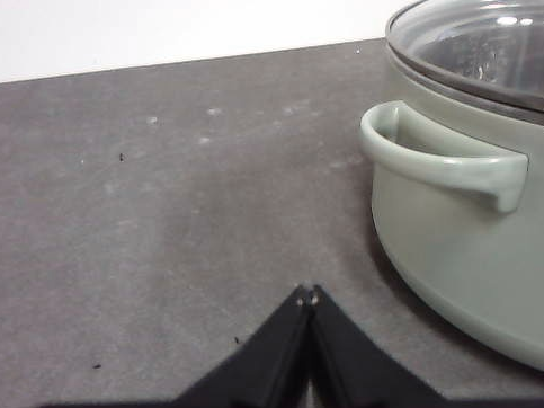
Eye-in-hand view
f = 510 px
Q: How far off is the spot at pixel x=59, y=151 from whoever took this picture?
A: 48.9 cm
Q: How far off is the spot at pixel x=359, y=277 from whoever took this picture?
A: 31.1 cm
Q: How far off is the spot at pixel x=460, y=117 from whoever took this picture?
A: 19.7 cm
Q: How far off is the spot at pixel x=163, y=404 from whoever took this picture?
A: 5.9 cm
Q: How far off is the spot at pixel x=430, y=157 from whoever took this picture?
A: 18.1 cm
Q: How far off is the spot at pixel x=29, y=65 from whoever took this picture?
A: 67.4 cm
